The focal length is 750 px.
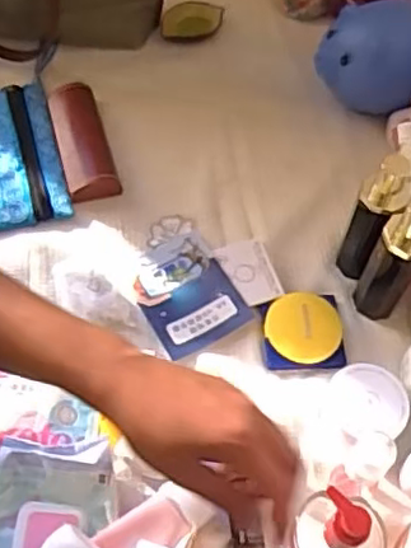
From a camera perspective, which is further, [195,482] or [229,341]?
[229,341]

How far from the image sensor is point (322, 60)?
91.8 centimetres

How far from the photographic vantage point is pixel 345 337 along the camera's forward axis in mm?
799

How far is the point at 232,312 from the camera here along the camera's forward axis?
2.580ft

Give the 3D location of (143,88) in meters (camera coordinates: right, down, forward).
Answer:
(-0.079, -0.235, 0.941)

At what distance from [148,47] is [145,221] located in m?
0.27

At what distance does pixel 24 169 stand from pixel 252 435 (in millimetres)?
526

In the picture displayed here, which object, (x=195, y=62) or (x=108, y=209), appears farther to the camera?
(x=195, y=62)

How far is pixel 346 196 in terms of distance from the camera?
33.83 inches

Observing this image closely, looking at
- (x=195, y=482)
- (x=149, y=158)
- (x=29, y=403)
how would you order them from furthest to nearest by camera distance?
(x=149, y=158), (x=29, y=403), (x=195, y=482)

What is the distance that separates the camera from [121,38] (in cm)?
98.2

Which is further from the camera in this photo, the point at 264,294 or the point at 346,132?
the point at 346,132

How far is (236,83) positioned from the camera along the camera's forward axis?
0.96 metres

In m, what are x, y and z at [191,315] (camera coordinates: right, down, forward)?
(-0.014, 0.043, 0.783)

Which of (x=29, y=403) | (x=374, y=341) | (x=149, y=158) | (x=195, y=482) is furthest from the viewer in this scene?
(x=149, y=158)

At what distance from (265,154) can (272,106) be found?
76mm

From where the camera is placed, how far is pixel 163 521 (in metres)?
0.67

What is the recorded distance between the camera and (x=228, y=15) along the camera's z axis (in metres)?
1.05

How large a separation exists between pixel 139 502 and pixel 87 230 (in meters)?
0.30

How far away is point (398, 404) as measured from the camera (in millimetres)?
721

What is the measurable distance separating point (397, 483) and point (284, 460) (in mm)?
304

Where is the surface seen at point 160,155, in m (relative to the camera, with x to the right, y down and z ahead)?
(-0.054, -0.143, 0.901)

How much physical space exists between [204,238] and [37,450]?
28.8 cm
